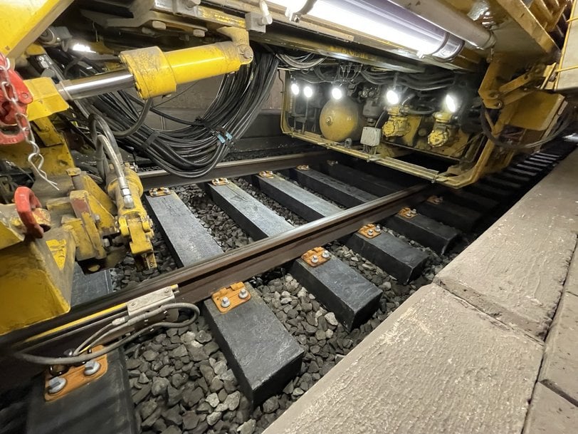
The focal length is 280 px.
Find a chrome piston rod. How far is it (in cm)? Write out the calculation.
Location: (95, 85)
Opposite edges: (58, 92), (134, 78)
Size in the image = sqrt((134 - 58)**2 + (92 - 78)**2) = 77 px
Real size ~ 25.5 cm
Depth = focal length * real size / size in the image = 280 * 25.5 / 77 = 92.7 cm
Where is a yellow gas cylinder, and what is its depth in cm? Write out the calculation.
Location: (341, 120)
Opposite edges: (319, 127), (361, 114)
Size in the image = sqrt((361 - 319)**2 + (127 - 114)**2) = 44 px
Real size ~ 40.3 cm
Depth = focal length * real size / size in the image = 280 * 40.3 / 44 = 256.5 cm
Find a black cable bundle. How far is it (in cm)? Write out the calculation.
Location: (198, 132)
Opposite edges: (121, 145), (268, 95)
Size in the image = sqrt((268 - 121)**2 + (145 - 95)**2) = 155 px
Real size ~ 95.5 cm
Depth = focal length * real size / size in the image = 280 * 95.5 / 155 = 172.5 cm
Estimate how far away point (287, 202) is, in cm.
212.7
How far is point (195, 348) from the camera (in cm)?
116.3
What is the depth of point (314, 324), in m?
1.293
